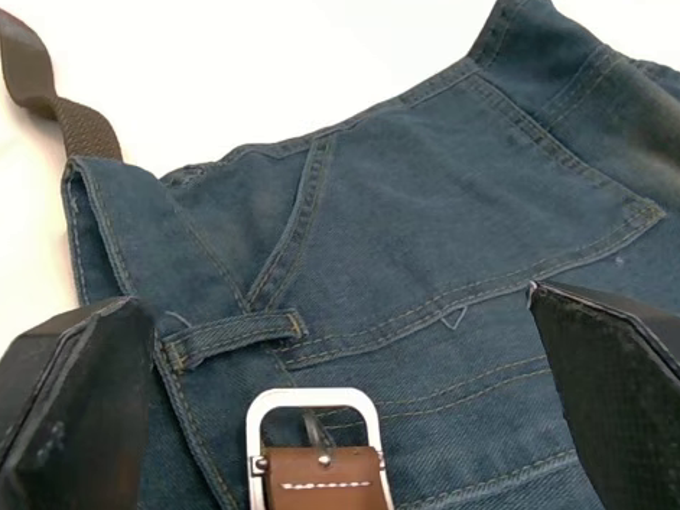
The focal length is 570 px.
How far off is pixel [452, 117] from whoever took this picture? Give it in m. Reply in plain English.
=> The depth of pixel [452, 117] is 0.34 metres.
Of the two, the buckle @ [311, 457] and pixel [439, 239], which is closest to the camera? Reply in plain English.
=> Comparing the buckle @ [311, 457] with pixel [439, 239], the nearer to the camera is the buckle @ [311, 457].
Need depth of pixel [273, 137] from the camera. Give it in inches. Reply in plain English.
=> The distance between the lens and pixel [273, 137] is 12 inches.
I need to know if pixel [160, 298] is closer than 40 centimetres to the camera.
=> Yes.
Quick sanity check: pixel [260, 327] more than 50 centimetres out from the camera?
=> No.
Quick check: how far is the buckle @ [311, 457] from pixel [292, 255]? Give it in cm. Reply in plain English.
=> The segment joining the buckle @ [311, 457] and pixel [292, 255] has a length of 10 centimetres.
